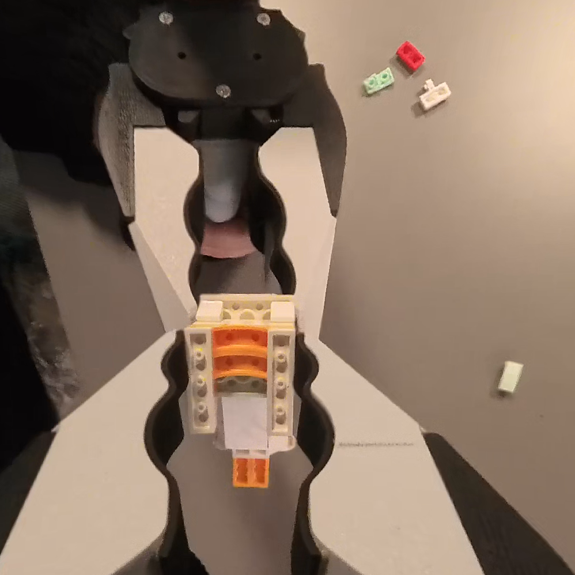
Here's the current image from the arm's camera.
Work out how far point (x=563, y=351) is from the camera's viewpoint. Somewhere near 288 millimetres.
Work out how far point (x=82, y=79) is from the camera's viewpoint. Somewhere near 263 millimetres.
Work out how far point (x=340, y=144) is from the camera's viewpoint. Somewhere near 204 millimetres.
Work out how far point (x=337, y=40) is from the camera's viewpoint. Somewhere near 331 millimetres.
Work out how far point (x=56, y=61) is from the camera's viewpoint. Somewhere near 262 millimetres.
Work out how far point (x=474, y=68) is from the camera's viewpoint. Somewhere near 323 millimetres.
